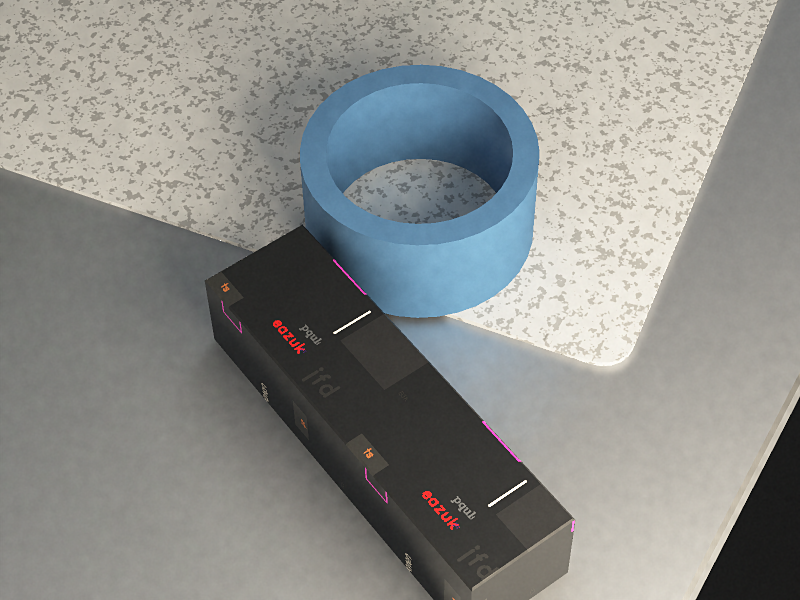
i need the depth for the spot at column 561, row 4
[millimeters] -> Maybe 819 millimeters.
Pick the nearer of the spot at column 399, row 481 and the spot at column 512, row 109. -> The spot at column 399, row 481 is the nearer one.
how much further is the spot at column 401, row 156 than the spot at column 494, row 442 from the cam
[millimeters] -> by 131 millimeters
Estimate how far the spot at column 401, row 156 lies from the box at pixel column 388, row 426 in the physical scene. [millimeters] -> Just about 167 millimeters.
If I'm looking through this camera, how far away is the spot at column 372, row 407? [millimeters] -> Maybe 638 millimeters.
